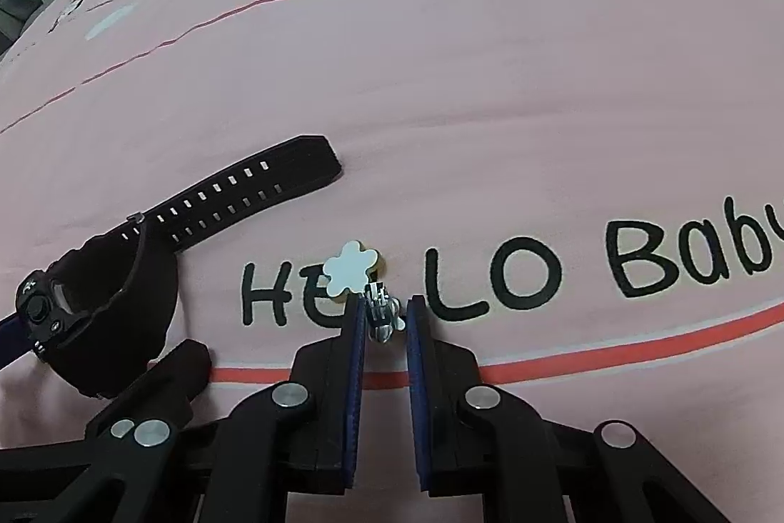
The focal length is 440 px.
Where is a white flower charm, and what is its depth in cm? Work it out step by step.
Pixel: (350, 270)
Opposite edges: (334, 297), (361, 245)
Apparent span = sqrt((361 - 334)**2 + (297 - 245)**2) = 59 px
Actual span ~ 1.8 cm
Distance = focal length * actual span / apparent span = 440 * 1.8 / 59 = 13.4 cm
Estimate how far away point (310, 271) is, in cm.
14.1
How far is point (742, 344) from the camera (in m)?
0.09
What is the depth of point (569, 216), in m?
0.13
